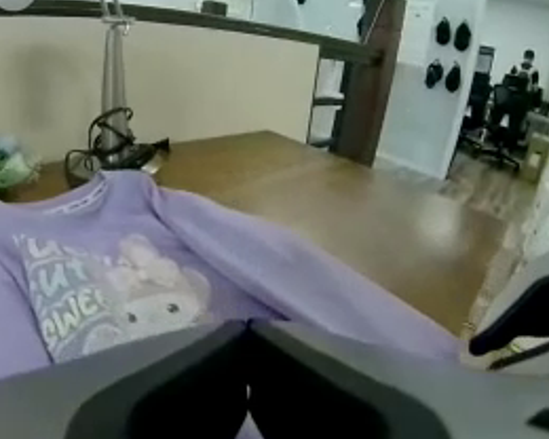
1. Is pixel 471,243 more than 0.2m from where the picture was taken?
yes
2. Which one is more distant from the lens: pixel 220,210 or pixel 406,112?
pixel 406,112
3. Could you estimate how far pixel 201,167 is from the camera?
approx. 0.551m
